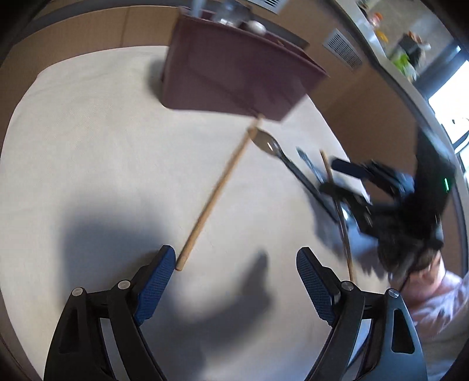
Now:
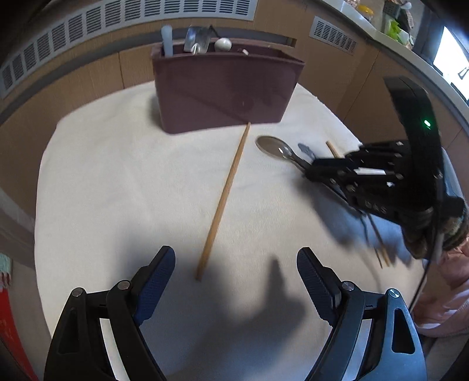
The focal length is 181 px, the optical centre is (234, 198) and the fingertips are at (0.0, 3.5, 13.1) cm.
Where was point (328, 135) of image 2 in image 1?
[322, 144]
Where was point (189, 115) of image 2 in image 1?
[198, 93]
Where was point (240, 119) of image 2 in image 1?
[248, 110]
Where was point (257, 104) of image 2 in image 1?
[264, 98]
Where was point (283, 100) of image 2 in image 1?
[287, 101]
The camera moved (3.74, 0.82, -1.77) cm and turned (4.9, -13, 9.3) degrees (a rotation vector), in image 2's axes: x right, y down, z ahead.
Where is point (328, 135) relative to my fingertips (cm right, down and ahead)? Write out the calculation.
Match in image 1: (322, 144)
Lens distortion: too large to triangulate
Depth ≈ 25.8 cm
Right of the camera ≈ 15.6 cm
Down from the camera ≈ -10.5 cm
From the fingertips = (right, down, depth) - fingertips = (15.6, -10.5, 25.8) - (0.0, 3.5, 13.1) = (15.6, -14.0, 12.7) cm
Is that point where the fingertips would close? no
